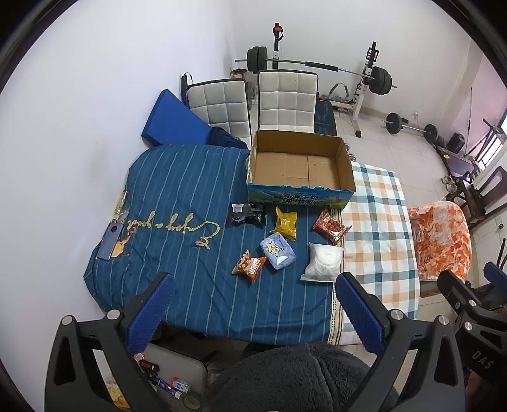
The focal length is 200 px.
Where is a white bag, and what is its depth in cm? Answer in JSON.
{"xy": [324, 266], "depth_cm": 49.9}
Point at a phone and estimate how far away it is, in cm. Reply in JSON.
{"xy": [109, 241], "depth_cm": 57.5}
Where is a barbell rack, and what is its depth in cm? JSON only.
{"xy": [368, 82], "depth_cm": 143.7}
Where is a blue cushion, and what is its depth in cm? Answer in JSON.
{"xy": [173, 119], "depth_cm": 85.8}
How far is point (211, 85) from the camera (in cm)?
95.9
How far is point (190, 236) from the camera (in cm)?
60.8
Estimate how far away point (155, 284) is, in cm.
9.4
